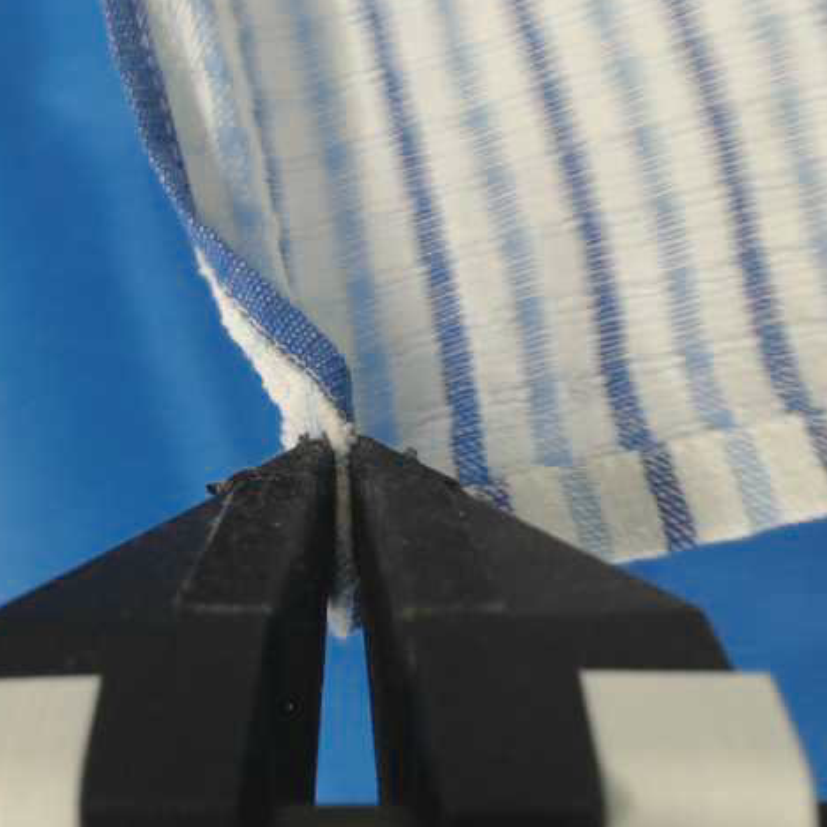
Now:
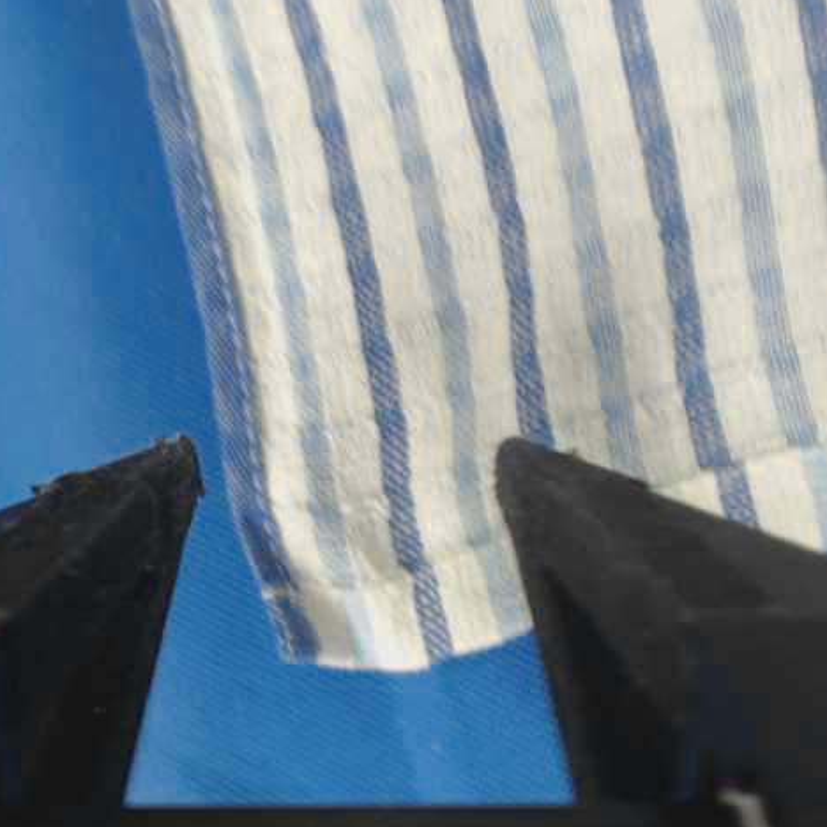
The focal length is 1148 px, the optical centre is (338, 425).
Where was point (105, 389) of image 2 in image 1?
[0, 423]
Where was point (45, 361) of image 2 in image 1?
out of view
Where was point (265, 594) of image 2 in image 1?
hidden
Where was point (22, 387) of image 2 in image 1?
out of view
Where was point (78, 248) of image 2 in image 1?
out of view
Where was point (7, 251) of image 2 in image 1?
out of view
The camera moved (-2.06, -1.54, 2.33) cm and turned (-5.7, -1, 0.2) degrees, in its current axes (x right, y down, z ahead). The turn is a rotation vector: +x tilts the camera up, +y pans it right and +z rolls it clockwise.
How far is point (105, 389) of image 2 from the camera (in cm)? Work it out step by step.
Match in image 1: (0, 423)
Lens distortion: small
Corrected for the turn = (0, 423) rotated by (5.7, 1, -0.2) degrees = (20, 310)
Parallax in x = 20 - 105 = -85 px
Pixels from centre = 20 - 338 = -318 px
Depth = (focal length * move right - pixels from centre * move ahead) / parallax = (1148 * (-2.06) - (-318) * 2.33) / (-85) = (-2364.88 - (-740.94)) / (-85) = -1623.94 / (-85) = 19.1 cm
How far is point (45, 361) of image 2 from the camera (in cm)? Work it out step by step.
Match in image 1: out of view, so can't triangulate
Estimated depth ≈ 19.2 cm
